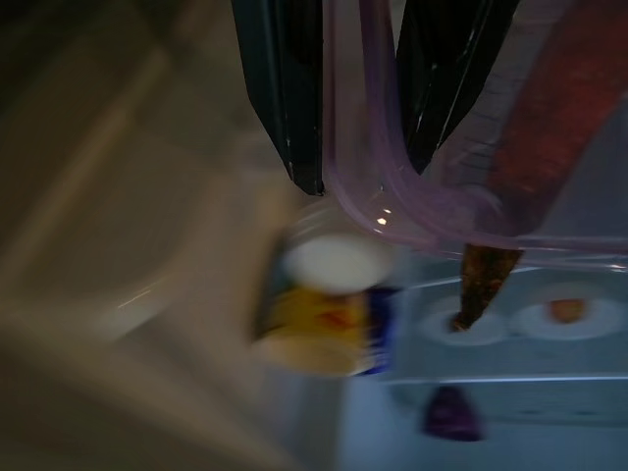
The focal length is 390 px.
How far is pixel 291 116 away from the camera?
0.240ft

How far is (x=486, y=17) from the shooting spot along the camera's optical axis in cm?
6.1

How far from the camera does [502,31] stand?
6.5 centimetres

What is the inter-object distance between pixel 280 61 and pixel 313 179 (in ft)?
0.089

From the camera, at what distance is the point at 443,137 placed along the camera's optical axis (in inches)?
3.24

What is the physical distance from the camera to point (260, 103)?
2.88 inches

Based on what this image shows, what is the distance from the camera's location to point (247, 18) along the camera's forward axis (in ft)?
0.203

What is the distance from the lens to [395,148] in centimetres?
8.4

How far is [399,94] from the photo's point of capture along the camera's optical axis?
78 millimetres

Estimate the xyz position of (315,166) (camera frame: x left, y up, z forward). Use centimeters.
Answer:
(-0.1, 1.7, 8.2)

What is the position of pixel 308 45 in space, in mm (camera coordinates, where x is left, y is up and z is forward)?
(1, 34, 63)

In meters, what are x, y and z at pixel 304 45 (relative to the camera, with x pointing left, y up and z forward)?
(0.001, 0.034, 0.063)

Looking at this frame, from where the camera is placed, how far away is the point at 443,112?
0.249 feet
